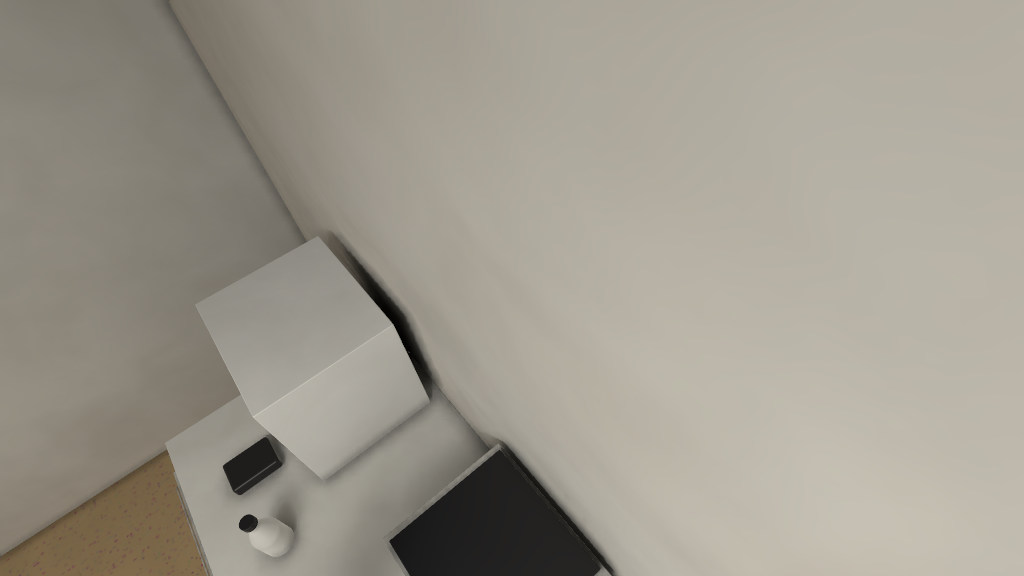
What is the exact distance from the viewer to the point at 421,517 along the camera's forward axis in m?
0.953

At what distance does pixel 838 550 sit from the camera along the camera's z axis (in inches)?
12.56

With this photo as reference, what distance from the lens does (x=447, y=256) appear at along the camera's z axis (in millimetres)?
640

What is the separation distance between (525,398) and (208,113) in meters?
1.537

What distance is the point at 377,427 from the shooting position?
50.37 inches

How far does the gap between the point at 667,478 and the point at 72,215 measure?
6.204 feet

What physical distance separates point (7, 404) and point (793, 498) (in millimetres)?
2405

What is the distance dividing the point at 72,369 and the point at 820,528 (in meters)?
2.330

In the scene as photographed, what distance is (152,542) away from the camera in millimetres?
2050

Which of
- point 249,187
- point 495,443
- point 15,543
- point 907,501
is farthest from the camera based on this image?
point 15,543

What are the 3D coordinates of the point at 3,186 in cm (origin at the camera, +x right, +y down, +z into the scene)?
(-141.6, -28.3, 142.4)

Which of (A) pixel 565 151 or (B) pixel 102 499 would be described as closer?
(A) pixel 565 151

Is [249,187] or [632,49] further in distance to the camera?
[249,187]

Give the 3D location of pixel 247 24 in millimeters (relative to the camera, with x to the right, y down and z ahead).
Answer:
(-417, -416, 807)

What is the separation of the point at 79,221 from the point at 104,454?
1.092 m

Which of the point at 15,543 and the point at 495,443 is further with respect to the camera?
the point at 15,543

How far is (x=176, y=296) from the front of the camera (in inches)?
75.84

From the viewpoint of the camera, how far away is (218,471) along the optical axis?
1307 mm

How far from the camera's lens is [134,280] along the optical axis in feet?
5.889

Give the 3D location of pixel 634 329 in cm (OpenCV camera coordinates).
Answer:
(8.8, 3.0, 36.9)

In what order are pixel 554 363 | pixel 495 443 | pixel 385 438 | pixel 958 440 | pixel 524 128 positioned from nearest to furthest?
pixel 958 440 < pixel 524 128 < pixel 554 363 < pixel 495 443 < pixel 385 438

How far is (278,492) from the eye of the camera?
1257mm

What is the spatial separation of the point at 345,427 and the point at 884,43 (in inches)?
48.11
